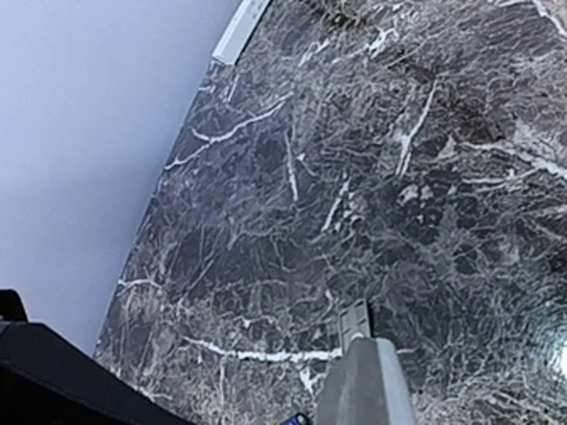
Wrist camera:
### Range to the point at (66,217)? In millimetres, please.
746 millimetres

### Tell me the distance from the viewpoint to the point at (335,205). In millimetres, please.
403 millimetres

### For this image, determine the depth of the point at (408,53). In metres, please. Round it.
0.41 metres

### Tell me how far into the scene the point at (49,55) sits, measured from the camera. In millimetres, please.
733 millimetres

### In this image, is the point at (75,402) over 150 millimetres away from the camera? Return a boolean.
false

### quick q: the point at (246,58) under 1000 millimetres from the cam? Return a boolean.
true

